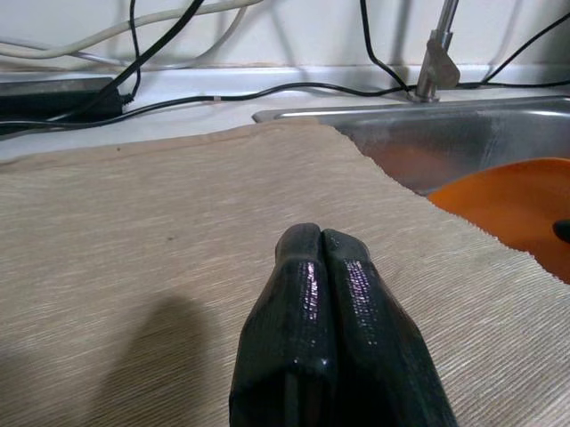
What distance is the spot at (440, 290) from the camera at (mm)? Approximately 186mm.
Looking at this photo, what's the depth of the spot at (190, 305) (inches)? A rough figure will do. Approximately 6in.
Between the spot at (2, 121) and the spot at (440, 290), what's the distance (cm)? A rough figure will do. Approximately 37cm.
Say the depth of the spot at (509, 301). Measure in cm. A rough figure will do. Approximately 18cm.
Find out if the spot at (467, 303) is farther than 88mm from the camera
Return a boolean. True
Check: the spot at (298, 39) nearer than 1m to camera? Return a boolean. True
